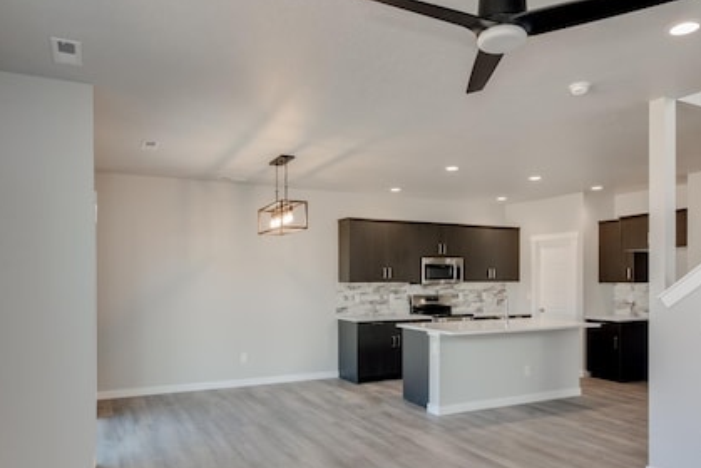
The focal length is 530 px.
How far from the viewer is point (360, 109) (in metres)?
4.05

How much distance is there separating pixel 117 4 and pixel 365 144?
2779mm

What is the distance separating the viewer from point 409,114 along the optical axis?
4.16 m

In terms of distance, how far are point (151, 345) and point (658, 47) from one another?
5814mm

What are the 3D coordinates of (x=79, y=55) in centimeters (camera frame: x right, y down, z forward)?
(-150, -97, 310)

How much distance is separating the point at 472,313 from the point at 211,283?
13.6 feet

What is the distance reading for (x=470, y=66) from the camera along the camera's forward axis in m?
3.24

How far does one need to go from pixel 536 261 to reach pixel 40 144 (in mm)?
7317

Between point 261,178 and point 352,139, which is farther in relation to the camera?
point 261,178

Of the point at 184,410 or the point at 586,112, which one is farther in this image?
the point at 184,410

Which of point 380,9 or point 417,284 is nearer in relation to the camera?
point 380,9

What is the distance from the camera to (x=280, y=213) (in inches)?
220

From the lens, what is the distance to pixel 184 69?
10.9ft

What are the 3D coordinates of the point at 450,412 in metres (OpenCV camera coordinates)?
(1.04, 1.85, 5.36)

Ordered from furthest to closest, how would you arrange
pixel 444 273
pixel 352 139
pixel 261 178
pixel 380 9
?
pixel 444 273 > pixel 261 178 > pixel 352 139 > pixel 380 9

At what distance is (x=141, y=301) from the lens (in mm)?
6386

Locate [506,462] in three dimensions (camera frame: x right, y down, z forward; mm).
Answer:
(1193, 1751, 3907)

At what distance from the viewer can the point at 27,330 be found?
324 cm

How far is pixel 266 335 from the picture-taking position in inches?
277

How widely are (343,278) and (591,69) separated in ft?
15.6

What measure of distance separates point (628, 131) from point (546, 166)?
4.72 feet

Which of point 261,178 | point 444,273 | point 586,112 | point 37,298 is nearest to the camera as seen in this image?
point 37,298

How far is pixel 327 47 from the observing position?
3012 mm
